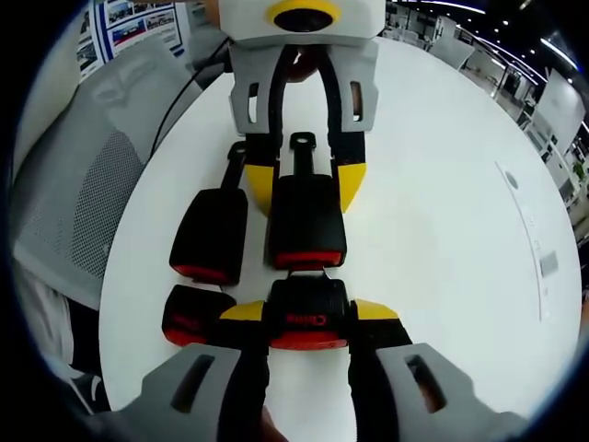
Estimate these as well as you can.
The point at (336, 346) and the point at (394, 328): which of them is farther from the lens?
The point at (336, 346)
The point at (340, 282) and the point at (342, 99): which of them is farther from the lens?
The point at (340, 282)
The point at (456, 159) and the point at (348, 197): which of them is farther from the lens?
The point at (456, 159)
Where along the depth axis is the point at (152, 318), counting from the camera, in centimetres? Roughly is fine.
12 centimetres
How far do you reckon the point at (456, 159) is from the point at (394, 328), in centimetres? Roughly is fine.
28 centimetres
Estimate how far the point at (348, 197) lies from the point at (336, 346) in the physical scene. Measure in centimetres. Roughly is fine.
11 centimetres
